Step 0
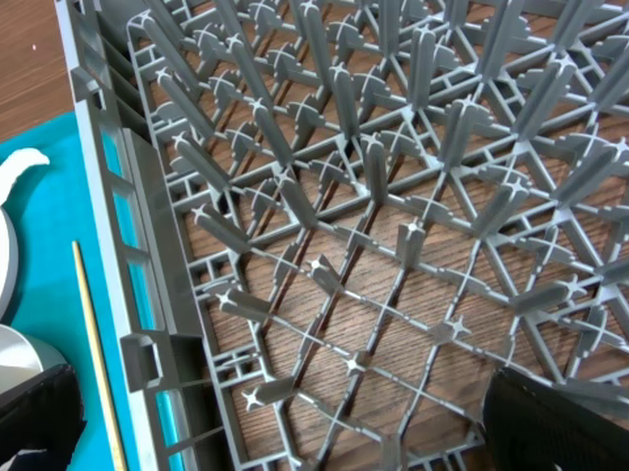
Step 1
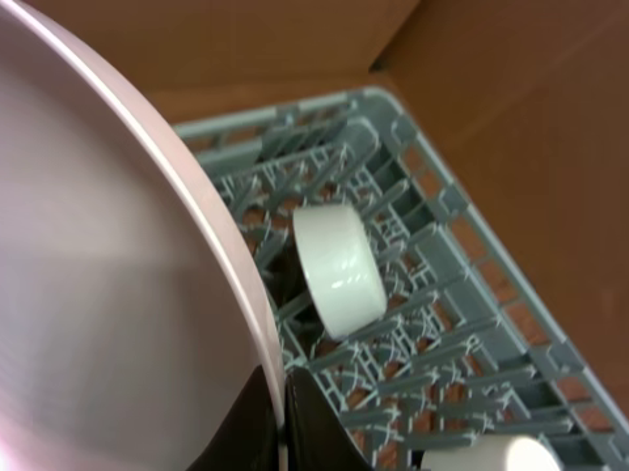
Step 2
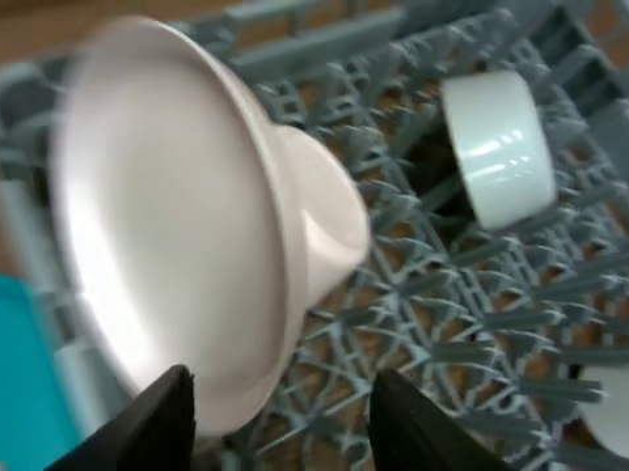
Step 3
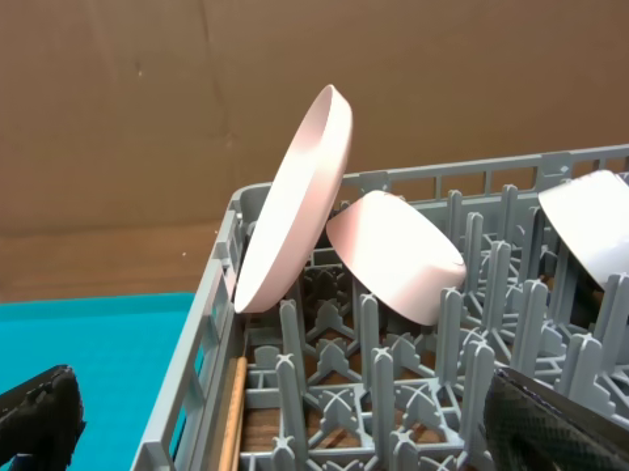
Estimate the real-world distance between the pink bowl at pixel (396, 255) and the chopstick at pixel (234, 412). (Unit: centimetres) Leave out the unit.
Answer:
15.4
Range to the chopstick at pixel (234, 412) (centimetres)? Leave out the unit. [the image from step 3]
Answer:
27.8
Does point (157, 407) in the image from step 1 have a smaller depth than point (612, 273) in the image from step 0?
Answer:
Yes
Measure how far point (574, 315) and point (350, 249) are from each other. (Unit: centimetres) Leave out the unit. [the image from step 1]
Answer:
41.8
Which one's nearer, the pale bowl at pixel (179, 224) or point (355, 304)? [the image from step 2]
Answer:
pale bowl at pixel (179, 224)
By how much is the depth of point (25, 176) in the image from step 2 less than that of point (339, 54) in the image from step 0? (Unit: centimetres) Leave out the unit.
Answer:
9.7
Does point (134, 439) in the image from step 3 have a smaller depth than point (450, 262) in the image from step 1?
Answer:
Yes
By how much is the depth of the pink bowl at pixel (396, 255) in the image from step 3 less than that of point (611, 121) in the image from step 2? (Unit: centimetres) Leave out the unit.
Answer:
8.9
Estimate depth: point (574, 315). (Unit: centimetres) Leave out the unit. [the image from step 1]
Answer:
57.9
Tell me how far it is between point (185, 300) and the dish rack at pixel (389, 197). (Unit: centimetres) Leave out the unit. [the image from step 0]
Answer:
16.0
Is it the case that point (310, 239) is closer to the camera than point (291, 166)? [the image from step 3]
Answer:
Yes
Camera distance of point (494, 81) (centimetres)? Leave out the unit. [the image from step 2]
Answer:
27.3
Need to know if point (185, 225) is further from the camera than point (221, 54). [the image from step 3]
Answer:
Yes
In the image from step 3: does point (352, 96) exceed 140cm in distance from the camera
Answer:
No
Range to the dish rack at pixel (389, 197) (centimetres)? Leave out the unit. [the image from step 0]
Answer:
30.2
